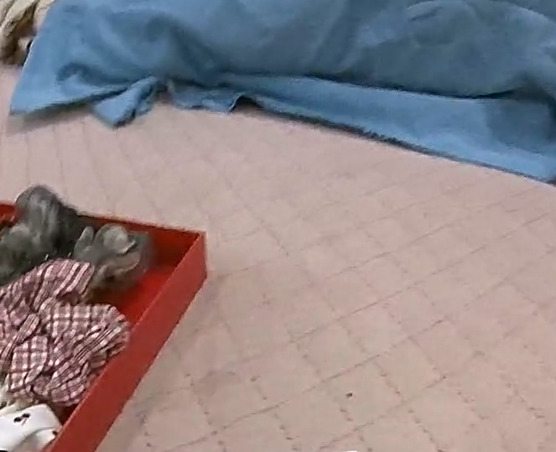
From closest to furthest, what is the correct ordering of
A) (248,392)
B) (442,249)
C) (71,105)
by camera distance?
(248,392) < (442,249) < (71,105)

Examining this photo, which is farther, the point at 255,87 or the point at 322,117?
the point at 255,87

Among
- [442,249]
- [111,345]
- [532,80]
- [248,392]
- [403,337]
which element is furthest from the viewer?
[532,80]

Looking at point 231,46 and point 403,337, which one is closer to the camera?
point 403,337

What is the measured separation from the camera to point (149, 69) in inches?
23.94

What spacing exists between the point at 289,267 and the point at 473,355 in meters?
0.136

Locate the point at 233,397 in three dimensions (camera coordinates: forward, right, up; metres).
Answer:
(0.258, -0.022, -0.089)

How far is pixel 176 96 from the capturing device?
610mm

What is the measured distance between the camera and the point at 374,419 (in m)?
0.249

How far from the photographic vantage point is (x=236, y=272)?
346mm

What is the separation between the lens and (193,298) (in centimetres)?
31.8

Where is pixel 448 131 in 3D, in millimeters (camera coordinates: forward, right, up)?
(526, 184, 105)

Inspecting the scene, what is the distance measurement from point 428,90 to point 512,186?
0.488ft

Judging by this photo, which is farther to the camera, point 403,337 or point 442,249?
point 442,249

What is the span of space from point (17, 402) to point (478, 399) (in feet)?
0.799

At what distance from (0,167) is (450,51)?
49.6 cm

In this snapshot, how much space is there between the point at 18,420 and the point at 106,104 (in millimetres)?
457

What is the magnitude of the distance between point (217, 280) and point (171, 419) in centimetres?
11.3

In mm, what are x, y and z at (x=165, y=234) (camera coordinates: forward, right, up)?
(329, -72, -5)

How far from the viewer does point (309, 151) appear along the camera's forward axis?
50.2 cm

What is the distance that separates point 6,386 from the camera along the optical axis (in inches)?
8.20

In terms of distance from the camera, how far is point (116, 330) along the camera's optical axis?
9.17 inches

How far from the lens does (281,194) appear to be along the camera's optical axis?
0.431 meters
